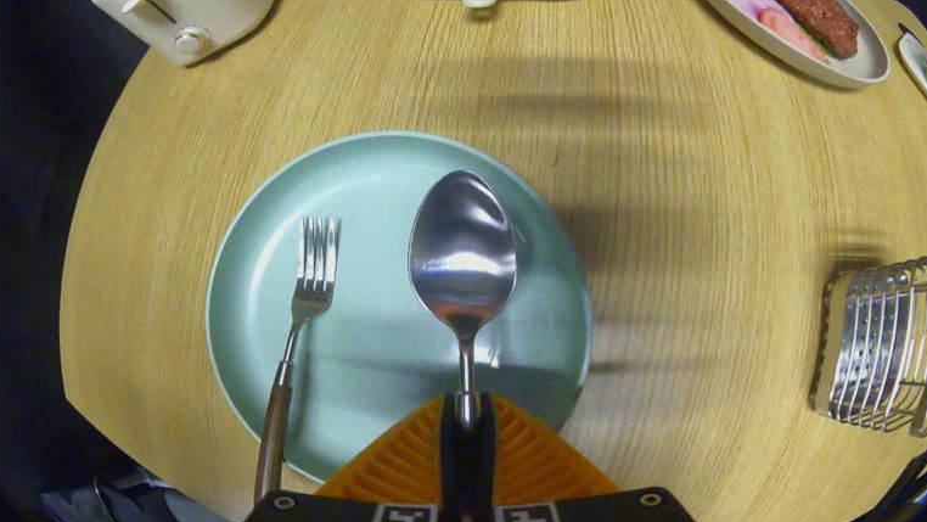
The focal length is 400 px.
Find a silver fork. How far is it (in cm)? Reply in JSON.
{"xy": [320, 226], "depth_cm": 22.6}
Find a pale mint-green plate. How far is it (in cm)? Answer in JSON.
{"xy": [375, 348], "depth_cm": 20.9}
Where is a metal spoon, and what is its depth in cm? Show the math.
Location: (461, 236)
Edges: (421, 300), (506, 300)
Size in the image = 506 − 421 = 85 px
Actual size ≈ 3.2 cm
Distance from the camera = focal length × actual size / size in the image = 400 × 3.2 / 85 = 15.1 cm
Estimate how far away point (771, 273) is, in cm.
18.3
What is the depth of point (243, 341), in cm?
21.2
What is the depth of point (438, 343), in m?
0.204
